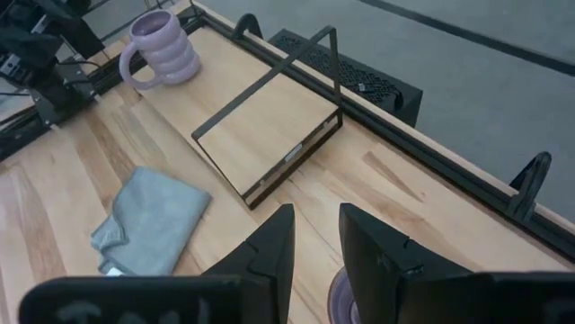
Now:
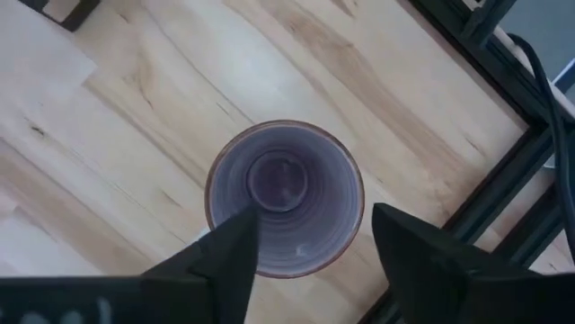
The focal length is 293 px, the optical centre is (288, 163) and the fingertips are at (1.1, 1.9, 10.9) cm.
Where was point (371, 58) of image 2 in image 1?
[440, 228]
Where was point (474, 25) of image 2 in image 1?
[515, 205]
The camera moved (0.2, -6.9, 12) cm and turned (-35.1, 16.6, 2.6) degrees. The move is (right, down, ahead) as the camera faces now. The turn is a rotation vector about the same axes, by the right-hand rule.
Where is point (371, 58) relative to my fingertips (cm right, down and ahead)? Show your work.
Same point in image 1: (440, 228)
Lens distortion: small
Corrected for the turn = (440, 228) rotated by (35.1, -16.6, -2.6) degrees = (346, 37)
Parallax in x = 346 - 371 = -25 px
Pixels from centre = 346 - 288 = 58 px
Depth = (focal length * move right - pixels from centre * move ahead) / parallax = (293 * 0.2 - 58 * 12) / (-25) = (58.6 - 696) / (-25) = -637.4 / (-25) = 25.5 cm
Right of the camera = (x - centre x) * depth / focal length = (371 - 288) * 25.5 / 293 = 7.2 cm
Down from the camera = (y - centre y) * depth / focal length = (58 - 163) * 25.5 / 293 = -9.1 cm
From the fingertips = (right, down, depth) - fingertips = (7.2, -9.1, 25.5) - (1.1, 1.9, 10.9) = (6.1, -11.0, 14.6) cm
If I closed now, would that point be between the fingertips? no
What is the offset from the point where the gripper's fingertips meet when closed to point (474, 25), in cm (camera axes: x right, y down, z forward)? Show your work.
Same point in image 1: (515, 205)
Lens distortion: small
Corrected for the turn = (515, 205) rotated by (35.1, -16.6, -2.6) degrees = (414, 13)
Parallax in x = 414 - 474 = -60 px
Pixels from centre = 414 - 288 = 126 px
Depth = (focal length * move right - pixels from centre * move ahead) / parallax = (293 * 0.2 - 126 * 12) / (-60) = (58.6 - 1512) / (-60) = -1453.4 / (-60) = 24.2 cm
Right of the camera ~ 15.6 cm
Down from the camera ~ -11.6 cm
From the fingertips = (right, down, depth) - fingertips = (15.6, -11.6, 24.2) - (1.1, 1.9, 10.9) = (14.5, -13.5, 13.3) cm
If I closed now, would that point be between the fingertips? no
